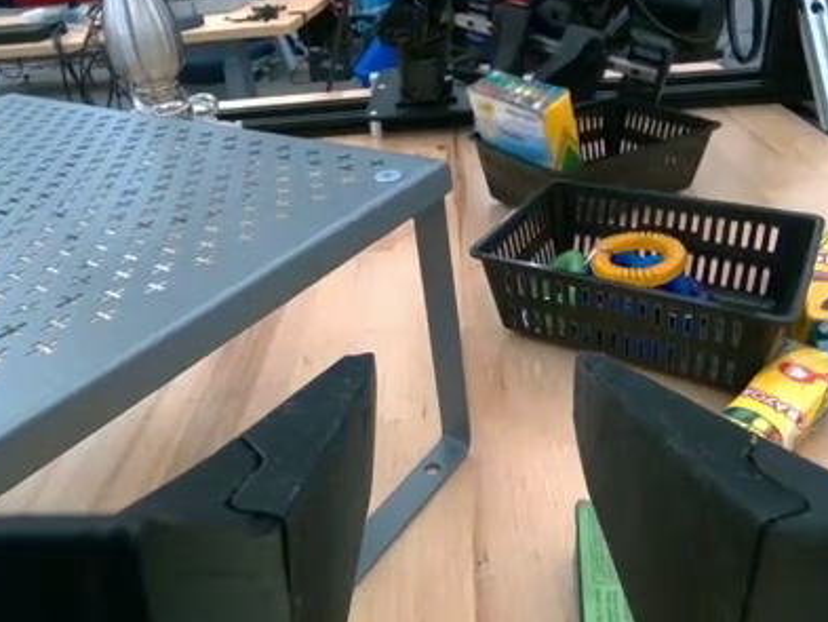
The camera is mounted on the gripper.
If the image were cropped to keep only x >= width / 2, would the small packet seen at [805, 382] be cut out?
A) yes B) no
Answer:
B
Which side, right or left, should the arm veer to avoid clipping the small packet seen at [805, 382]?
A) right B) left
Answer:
B
